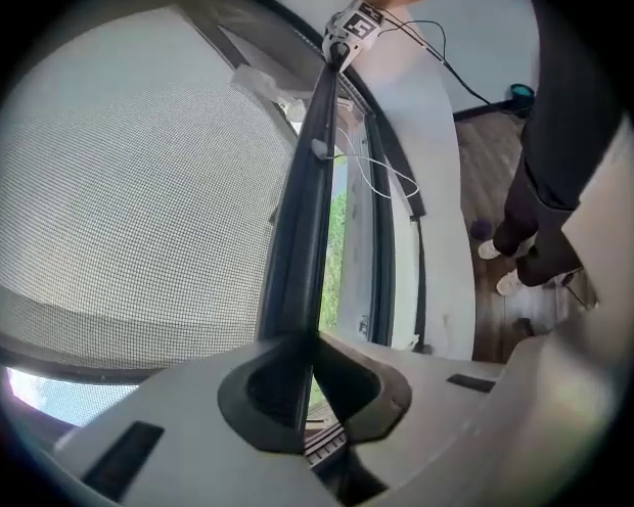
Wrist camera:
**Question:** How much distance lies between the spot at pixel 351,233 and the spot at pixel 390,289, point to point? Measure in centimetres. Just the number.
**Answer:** 16.1

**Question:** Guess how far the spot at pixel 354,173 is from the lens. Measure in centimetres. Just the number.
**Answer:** 41.2

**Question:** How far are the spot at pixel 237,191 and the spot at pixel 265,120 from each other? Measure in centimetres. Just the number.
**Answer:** 30.2

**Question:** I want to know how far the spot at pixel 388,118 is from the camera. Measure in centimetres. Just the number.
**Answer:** 44.7

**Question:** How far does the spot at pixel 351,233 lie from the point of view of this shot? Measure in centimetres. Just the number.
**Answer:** 36.1

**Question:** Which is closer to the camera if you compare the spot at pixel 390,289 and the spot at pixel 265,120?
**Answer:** spot at pixel 390,289

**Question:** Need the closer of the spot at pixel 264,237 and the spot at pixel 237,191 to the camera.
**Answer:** spot at pixel 237,191

